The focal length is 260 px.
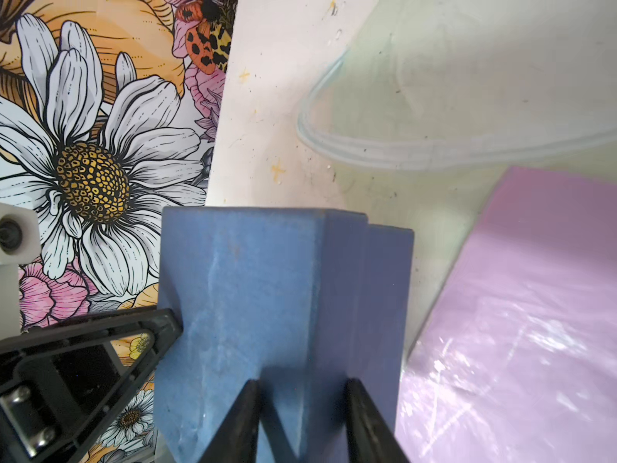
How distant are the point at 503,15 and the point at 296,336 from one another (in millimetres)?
198

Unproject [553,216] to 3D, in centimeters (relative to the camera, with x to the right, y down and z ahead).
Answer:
(12.4, -0.7, 13.5)

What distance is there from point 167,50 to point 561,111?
0.428 m

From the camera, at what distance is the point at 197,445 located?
0.130m

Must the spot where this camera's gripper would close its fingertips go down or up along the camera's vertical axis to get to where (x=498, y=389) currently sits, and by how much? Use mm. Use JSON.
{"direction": "down", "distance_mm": 29}

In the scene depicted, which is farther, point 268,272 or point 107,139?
point 107,139

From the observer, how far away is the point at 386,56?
20.2cm

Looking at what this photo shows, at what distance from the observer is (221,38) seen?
1.323ft

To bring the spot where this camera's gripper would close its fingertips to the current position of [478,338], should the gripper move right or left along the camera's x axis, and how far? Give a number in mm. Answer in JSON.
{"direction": "right", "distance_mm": 105}

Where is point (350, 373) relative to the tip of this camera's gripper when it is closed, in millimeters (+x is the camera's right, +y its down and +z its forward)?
(19, -5, 5)

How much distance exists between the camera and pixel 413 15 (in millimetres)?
189

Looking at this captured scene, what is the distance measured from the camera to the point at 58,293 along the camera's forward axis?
0.359 meters

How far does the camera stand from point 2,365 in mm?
106

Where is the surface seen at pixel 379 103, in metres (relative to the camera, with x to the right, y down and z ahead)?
(0.054, -0.091, 0.204)

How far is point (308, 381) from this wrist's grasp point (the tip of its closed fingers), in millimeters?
15

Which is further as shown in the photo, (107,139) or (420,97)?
(107,139)

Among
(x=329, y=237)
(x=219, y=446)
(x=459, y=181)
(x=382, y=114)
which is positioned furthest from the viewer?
(x=382, y=114)

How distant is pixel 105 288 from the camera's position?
397 mm

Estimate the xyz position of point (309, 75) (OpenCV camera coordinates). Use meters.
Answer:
(0.001, -0.138, 0.255)

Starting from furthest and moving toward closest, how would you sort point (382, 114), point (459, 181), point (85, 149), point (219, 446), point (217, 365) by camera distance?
point (85, 149), point (382, 114), point (459, 181), point (217, 365), point (219, 446)

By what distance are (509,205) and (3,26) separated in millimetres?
469

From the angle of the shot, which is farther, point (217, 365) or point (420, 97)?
point (420, 97)

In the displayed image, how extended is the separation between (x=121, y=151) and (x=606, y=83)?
1.517ft

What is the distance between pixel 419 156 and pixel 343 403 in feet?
0.503

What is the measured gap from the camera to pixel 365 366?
106 millimetres

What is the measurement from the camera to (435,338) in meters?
0.170

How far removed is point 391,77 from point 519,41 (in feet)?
0.240
